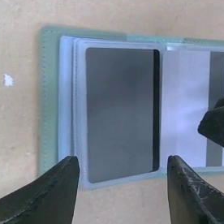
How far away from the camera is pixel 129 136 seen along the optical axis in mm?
216

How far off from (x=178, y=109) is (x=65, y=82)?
8.2 cm

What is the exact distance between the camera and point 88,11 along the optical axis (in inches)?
8.11

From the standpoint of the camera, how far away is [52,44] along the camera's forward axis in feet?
0.654

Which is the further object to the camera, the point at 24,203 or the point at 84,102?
the point at 84,102

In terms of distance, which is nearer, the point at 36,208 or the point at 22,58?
the point at 36,208

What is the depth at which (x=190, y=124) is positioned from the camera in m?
0.230

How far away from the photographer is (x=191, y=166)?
23.4 cm

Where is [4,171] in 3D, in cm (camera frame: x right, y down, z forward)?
(-6.5, 3.6, 19.9)

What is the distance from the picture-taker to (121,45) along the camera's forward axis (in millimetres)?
201

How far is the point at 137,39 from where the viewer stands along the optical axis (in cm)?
21.8

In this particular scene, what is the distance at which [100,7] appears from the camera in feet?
0.684

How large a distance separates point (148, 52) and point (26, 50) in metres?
0.077

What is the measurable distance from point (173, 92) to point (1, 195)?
131 millimetres

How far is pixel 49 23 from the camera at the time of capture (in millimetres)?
198

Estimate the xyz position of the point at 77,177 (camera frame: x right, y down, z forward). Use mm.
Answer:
(-15, 29, 144)

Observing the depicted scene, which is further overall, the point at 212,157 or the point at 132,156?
the point at 212,157

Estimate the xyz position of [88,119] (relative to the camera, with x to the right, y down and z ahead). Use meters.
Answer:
(-0.014, 0.005, 0.207)

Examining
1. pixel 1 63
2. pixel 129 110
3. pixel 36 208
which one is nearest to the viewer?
pixel 36 208

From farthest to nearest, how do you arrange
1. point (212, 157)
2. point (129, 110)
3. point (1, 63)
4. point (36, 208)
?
point (212, 157), point (129, 110), point (1, 63), point (36, 208)

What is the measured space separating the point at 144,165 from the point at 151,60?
0.240ft

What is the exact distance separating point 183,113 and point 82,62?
8.2 centimetres

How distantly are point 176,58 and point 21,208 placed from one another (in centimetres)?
16.5
